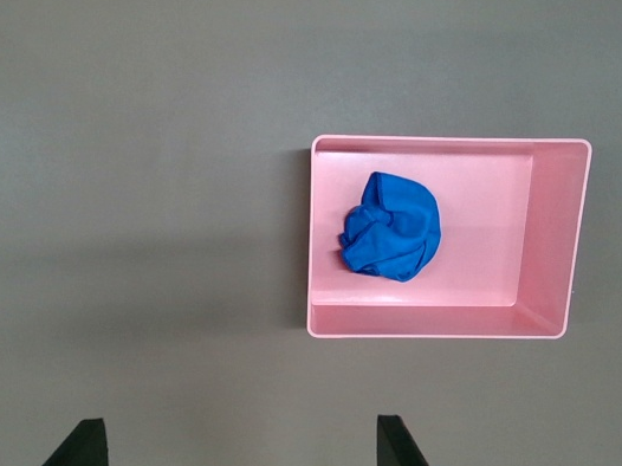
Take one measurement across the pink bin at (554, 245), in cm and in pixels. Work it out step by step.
Real size ~ 32.9 cm
Edge pixels: (310, 236), (577, 240)
Size in pixels = sqrt((577 - 310)**2 + (240 - 236)**2) = 267 px
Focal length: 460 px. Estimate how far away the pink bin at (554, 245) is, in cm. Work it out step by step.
Distance = focal length * real size / size in pixels = 460 * 32.9 / 267 = 56.7 cm
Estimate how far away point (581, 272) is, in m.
0.652
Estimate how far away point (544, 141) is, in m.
0.527
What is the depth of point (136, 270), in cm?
65.1
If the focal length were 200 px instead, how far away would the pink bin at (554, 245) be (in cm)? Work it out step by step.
Distance = focal length * real size / size in pixels = 200 * 32.9 / 267 = 24.6 cm
